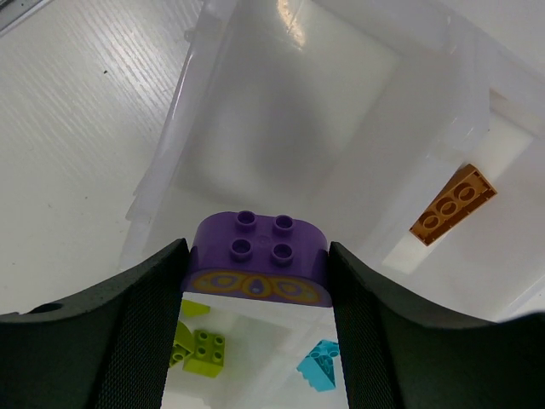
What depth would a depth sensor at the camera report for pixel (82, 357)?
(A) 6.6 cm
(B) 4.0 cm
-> (A) 6.6 cm
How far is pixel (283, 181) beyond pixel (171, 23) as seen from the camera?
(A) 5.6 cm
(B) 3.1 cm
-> (A) 5.6 cm
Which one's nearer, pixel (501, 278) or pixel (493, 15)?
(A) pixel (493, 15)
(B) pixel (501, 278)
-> (A) pixel (493, 15)
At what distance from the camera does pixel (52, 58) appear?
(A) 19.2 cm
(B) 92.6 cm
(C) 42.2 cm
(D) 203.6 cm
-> (A) 19.2 cm
